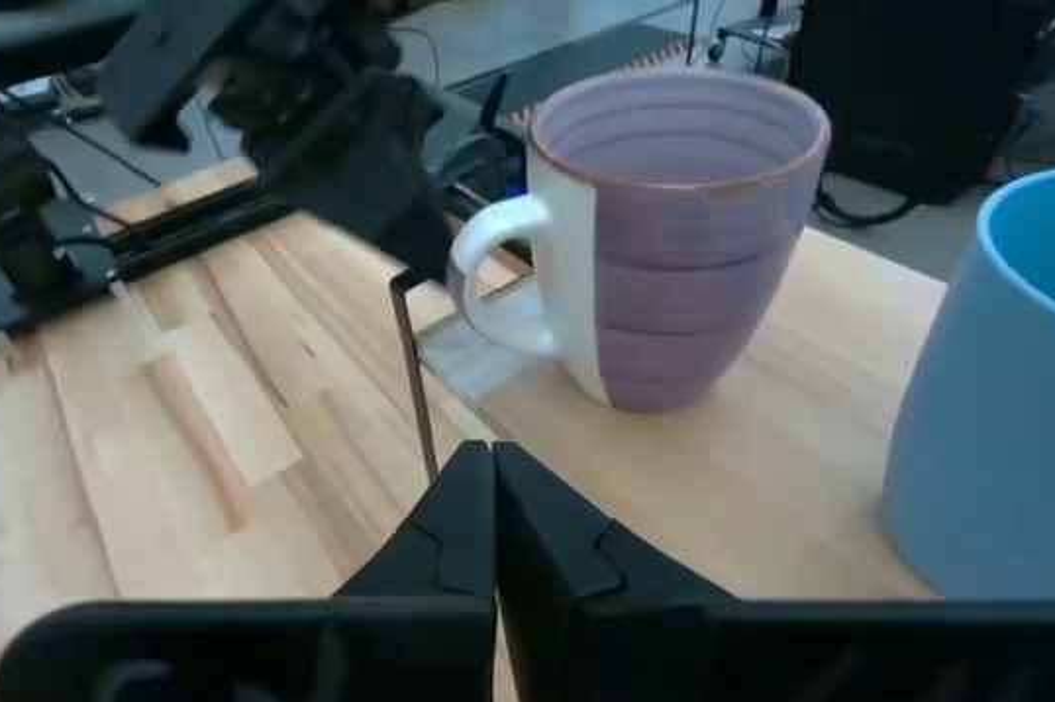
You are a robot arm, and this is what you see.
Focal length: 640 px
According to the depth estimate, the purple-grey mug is 17.6 cm from the camera.
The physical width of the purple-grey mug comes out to 8.9 cm.
